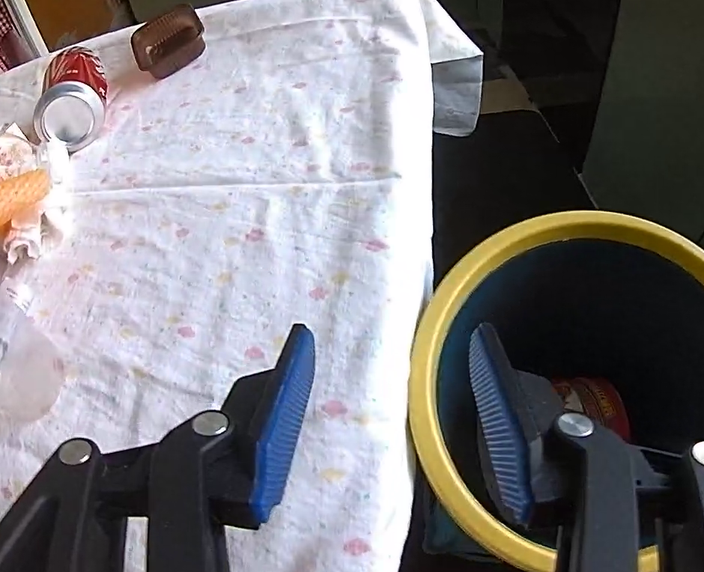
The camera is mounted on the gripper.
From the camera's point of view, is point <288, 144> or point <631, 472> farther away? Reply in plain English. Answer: Looking at point <631, 472> and point <288, 144>, the one further back is point <288, 144>.
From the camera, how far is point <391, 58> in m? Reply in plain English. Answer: The camera sees point <391, 58> at a depth of 0.315 m.
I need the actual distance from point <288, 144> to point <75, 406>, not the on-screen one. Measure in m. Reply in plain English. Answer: The distance separating point <288, 144> and point <75, 406> is roughly 0.209 m.
